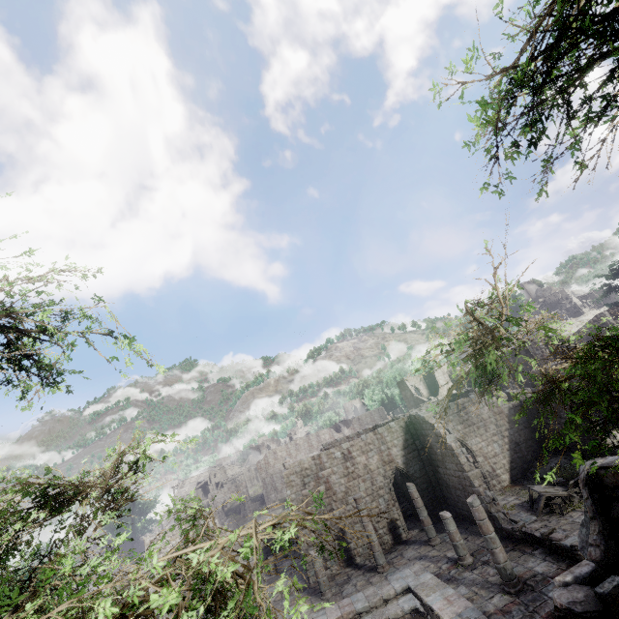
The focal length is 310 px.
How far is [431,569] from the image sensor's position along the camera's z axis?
15977 mm

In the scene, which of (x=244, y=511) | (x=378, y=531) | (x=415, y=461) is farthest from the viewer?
(x=244, y=511)

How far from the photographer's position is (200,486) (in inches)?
3078

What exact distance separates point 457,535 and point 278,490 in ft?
188

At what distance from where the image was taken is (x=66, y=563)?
5.76ft

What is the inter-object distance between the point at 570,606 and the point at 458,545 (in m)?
14.2

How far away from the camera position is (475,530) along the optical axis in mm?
18266

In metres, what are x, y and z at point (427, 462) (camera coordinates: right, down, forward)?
(8.65, 11.19, 22.59)

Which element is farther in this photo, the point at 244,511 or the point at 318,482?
the point at 244,511

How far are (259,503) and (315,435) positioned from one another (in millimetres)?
17377

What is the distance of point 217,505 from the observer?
62.7 metres

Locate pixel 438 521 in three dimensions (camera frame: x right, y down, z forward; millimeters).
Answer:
(8878, 14598, 21281)

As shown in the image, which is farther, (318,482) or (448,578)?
(318,482)

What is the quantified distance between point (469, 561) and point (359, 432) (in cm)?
1744

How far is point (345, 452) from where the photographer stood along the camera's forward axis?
22.8m

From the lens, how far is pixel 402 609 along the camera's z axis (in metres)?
14.2

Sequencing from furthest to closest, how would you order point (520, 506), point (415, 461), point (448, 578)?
point (415, 461) > point (520, 506) > point (448, 578)

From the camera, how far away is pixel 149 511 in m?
67.2

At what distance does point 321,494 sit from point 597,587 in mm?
4817

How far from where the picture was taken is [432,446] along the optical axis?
841 inches

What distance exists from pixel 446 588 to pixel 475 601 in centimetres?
122

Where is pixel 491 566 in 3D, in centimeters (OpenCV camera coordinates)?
(844, 1189, 1434)

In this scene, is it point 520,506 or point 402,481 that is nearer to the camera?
point 520,506
